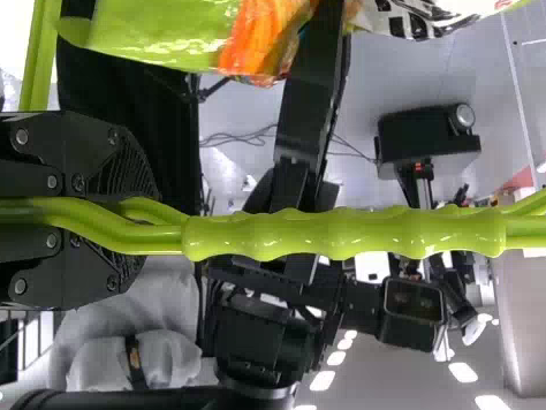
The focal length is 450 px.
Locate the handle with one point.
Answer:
[344,234]

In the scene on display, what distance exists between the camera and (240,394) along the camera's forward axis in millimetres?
353

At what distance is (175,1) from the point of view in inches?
8.64

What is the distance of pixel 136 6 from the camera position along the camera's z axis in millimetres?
222

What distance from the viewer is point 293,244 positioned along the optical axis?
134mm

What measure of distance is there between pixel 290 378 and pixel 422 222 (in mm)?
264

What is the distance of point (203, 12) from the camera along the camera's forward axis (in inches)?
8.75

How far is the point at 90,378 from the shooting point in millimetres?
1139

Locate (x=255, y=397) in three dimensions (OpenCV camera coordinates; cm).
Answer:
(-1.3, 15.0, 35.1)

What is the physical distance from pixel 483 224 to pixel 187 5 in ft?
0.564

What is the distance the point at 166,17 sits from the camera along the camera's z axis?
0.224 meters

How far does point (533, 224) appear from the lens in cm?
12.5

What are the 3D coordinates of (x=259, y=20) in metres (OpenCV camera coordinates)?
(-0.006, -0.093, 0.228)
